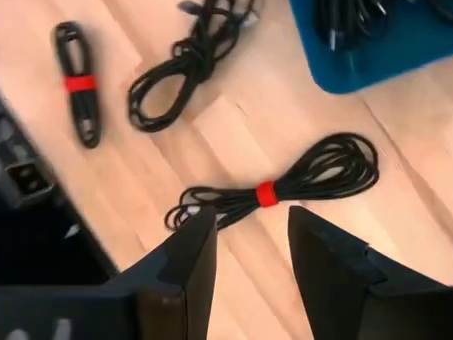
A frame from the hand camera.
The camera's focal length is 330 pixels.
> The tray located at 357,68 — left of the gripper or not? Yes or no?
No
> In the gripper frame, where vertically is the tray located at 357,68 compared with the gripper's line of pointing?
0.036 m up
